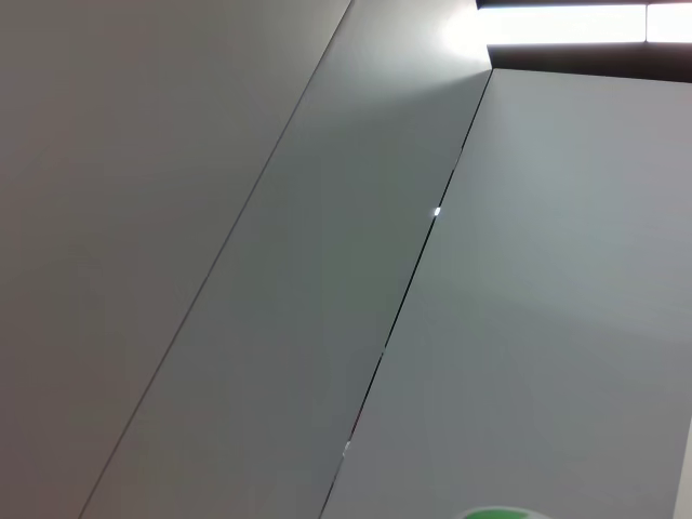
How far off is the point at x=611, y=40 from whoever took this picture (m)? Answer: Around 2.328 m
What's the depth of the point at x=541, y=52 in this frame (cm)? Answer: Around 258.6 cm
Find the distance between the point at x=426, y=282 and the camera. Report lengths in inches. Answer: Around 39.5 in
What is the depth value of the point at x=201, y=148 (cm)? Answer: Around 57.9 cm
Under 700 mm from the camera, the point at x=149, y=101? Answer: Yes
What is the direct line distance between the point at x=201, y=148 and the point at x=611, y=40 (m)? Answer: Around 2.160 m
